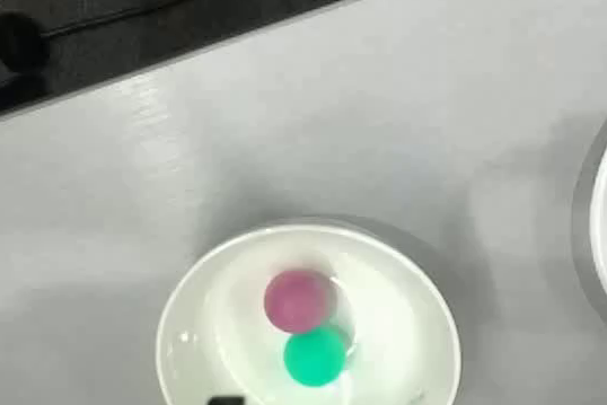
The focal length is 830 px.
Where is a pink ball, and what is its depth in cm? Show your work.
Location: (299, 289)
Edge pixels: (264, 301), (331, 301)
Span in pixels = 331 - 264 = 67 px
Physical span ≈ 4.2 cm
Distance = focal length × physical span / span in pixels = 830 × 4.2 / 67 = 52.0 cm
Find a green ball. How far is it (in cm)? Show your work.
Location: (315, 353)
Edge pixels: (286, 367), (347, 348)
Span in pixels = √((347 - 286)² + (367 - 348)²) = 64 px
Physical span ≈ 4.0 cm
Distance = focal length × physical span / span in pixels = 830 × 4.0 / 64 = 51.9 cm
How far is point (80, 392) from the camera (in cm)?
59.5
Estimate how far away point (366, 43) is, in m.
0.470
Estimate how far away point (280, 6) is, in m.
1.256
